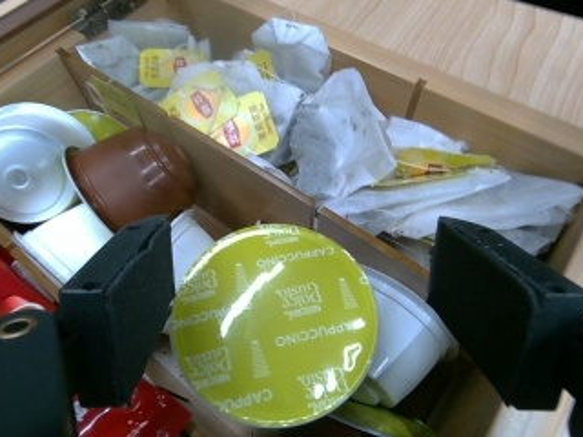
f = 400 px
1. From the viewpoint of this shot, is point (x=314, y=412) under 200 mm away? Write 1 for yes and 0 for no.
1
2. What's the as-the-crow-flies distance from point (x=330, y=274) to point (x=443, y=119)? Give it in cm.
8.7 cm.
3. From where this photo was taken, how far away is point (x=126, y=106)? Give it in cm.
16.0 cm.
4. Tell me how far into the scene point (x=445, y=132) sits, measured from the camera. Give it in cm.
15.7 cm.
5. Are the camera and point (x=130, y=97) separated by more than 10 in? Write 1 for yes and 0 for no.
0
